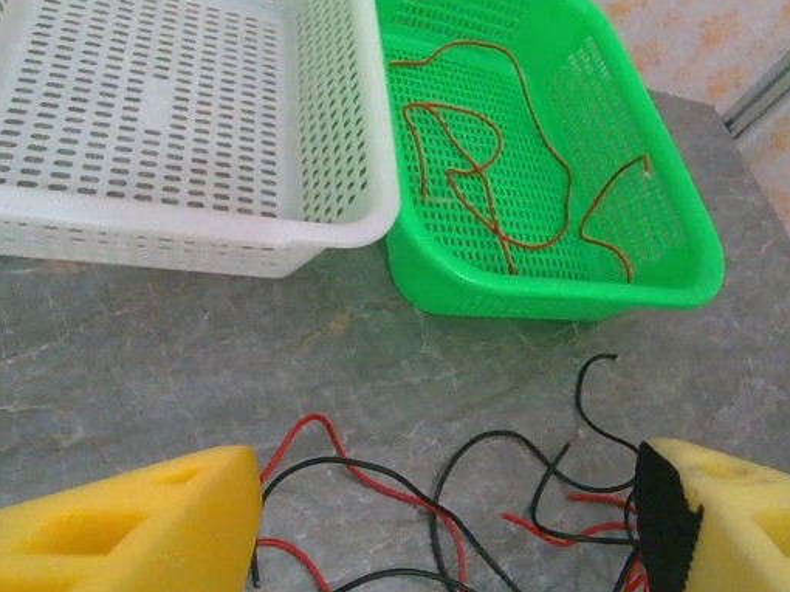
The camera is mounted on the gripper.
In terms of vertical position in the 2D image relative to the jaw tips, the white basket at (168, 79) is further up.
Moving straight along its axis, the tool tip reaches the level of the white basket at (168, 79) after 38.5 centimetres.
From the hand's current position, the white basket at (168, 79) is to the left.
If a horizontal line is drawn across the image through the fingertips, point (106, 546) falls below it.
